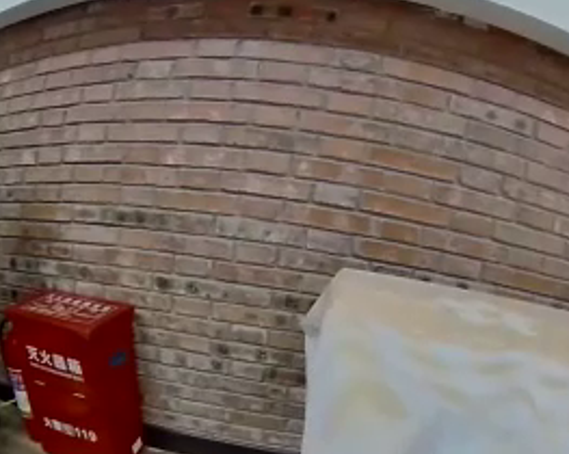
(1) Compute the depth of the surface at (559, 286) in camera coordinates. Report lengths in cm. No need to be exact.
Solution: 75
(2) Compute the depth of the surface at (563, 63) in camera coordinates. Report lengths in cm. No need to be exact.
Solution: 73
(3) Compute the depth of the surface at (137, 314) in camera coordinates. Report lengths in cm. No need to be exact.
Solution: 100
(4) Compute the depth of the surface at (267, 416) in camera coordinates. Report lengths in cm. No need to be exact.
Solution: 94
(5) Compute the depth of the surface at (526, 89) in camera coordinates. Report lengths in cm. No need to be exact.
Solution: 76
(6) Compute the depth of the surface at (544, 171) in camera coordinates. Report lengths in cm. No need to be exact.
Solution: 76
